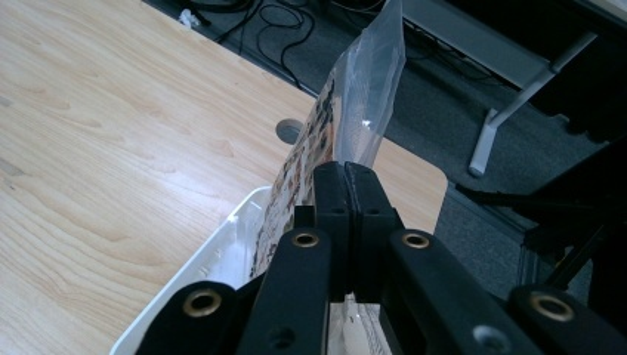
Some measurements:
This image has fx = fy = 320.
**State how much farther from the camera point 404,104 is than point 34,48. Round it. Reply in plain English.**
Estimated 107 cm.

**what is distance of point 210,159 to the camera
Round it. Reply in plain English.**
About 43 cm from the camera.

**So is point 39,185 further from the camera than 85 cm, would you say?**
No.

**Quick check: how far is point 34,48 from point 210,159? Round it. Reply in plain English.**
Around 30 cm.

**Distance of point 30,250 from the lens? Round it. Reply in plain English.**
About 33 cm from the camera.

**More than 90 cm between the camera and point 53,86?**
No.

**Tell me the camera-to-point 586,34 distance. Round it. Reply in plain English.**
Maybe 118 cm.

